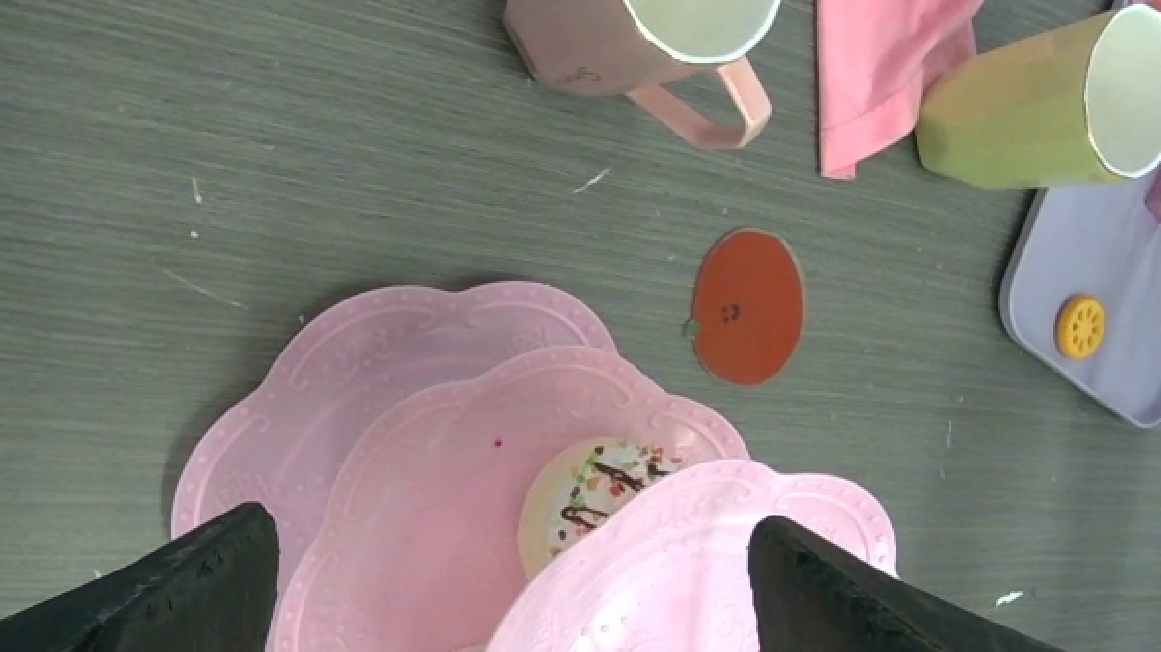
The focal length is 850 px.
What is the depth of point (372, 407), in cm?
38.9
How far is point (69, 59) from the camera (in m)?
0.33
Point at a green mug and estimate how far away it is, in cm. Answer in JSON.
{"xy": [1057, 110], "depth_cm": 41.9}
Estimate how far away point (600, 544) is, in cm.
20.1
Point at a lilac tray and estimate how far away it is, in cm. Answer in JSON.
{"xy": [1097, 248], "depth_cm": 59.4}
